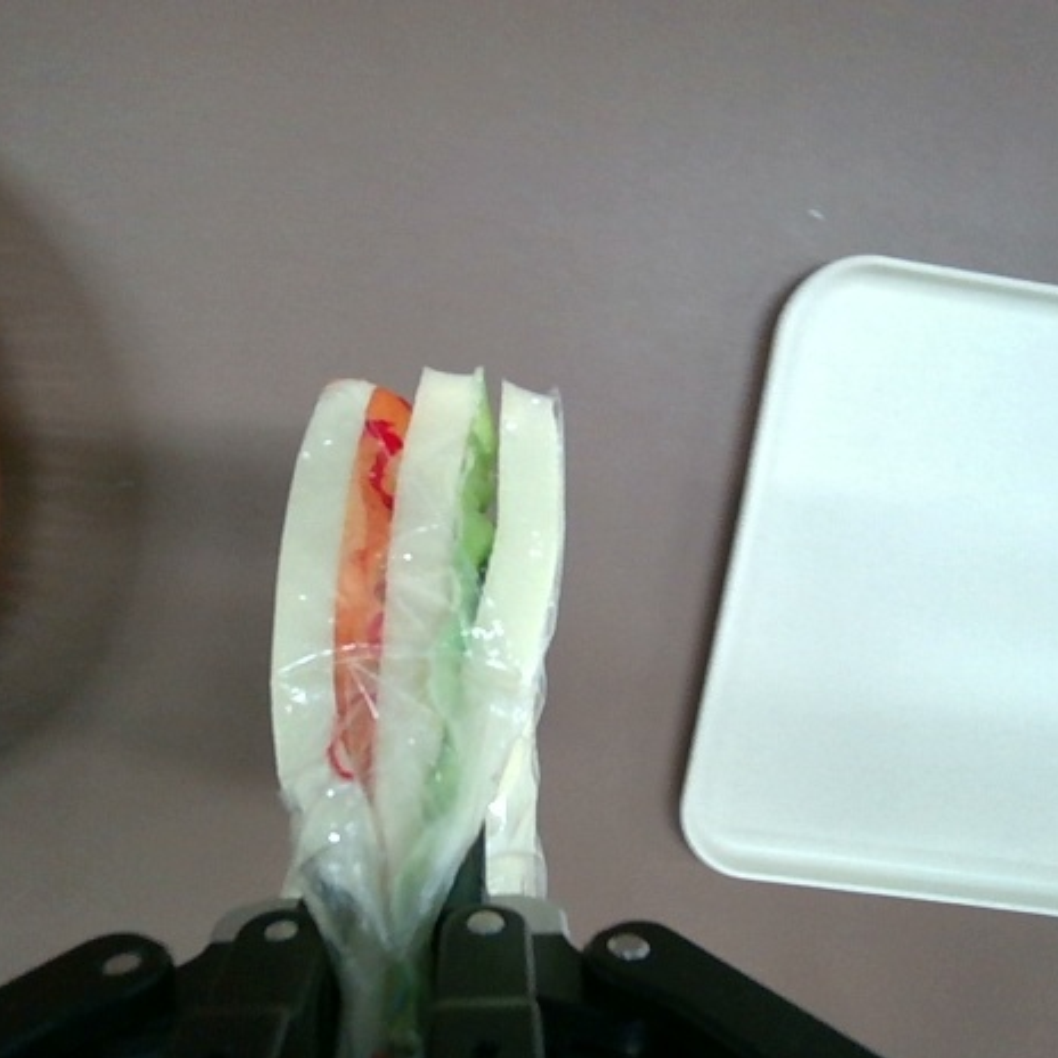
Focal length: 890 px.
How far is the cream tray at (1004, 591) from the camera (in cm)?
39.0
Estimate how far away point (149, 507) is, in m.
0.359
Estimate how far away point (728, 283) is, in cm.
34.6
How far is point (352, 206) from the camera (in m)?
0.337
